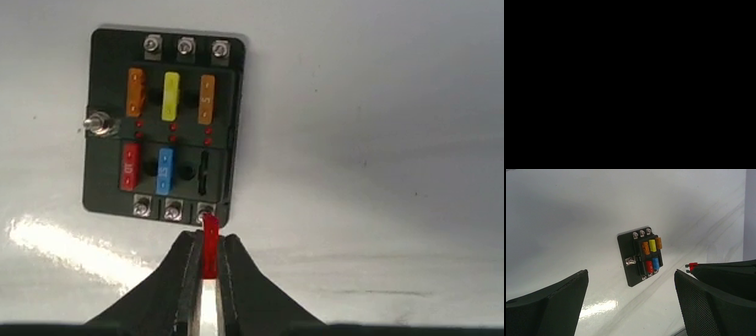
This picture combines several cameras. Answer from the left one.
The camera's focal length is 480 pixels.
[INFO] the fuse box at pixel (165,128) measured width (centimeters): 6.8
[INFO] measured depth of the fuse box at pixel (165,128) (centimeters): 19.6
